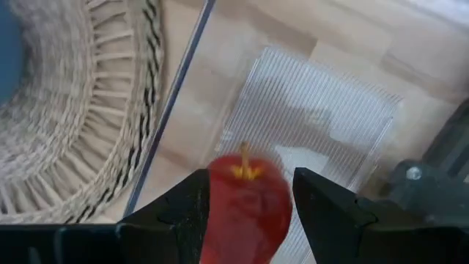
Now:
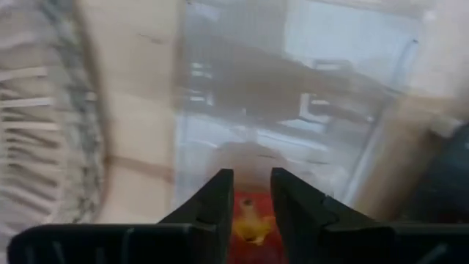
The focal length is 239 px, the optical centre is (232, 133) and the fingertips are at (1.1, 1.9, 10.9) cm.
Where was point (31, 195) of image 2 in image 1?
[81, 164]
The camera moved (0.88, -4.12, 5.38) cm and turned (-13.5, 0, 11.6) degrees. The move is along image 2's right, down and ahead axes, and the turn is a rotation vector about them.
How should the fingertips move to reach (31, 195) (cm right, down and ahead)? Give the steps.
Same point in image 1: (81, 164)
Lens distortion: small
Corrected for the turn = (81, 164) rotated by (13.5, 0, -11.6) degrees = (87, 137)
Shift in y = 137 - 195 = -58 px
Pixels from centre = 137 - 133 = 4 px
Depth = (focal length * move down - pixels from centre * move ahead) / shift = (239 * (-4.12) - 4 * 5.38) / (-58) = (-984.68 - 21.52) / (-58) = -1006.2 / (-58) = 17.3 cm
Right of the camera: about -14.8 cm
Down from the camera: about 4.6 cm
From the fingertips = (right, down, depth) - fingertips = (-14.8, 4.6, 17.3) - (1.1, 1.9, 10.9) = (-15.9, 2.7, 6.4) cm
If I closed now, would that point be between the fingertips? no
